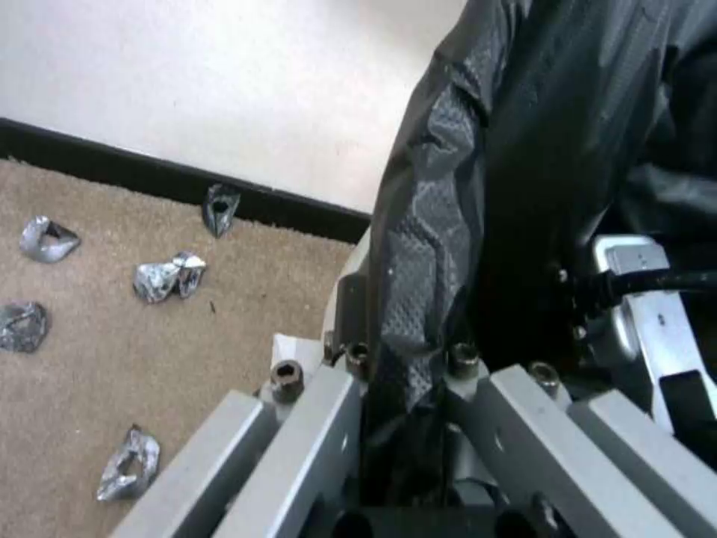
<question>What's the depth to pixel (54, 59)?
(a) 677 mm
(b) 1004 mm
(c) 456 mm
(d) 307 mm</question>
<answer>c</answer>
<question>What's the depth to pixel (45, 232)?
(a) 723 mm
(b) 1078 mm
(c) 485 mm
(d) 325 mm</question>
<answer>c</answer>
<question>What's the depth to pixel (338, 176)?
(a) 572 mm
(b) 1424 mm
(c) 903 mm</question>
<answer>a</answer>
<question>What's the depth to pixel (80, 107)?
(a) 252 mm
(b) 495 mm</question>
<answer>b</answer>
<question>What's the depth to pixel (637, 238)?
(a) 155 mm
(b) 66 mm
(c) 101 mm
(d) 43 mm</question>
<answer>a</answer>
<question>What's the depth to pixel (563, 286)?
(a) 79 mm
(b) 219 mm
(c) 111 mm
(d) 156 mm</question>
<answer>d</answer>
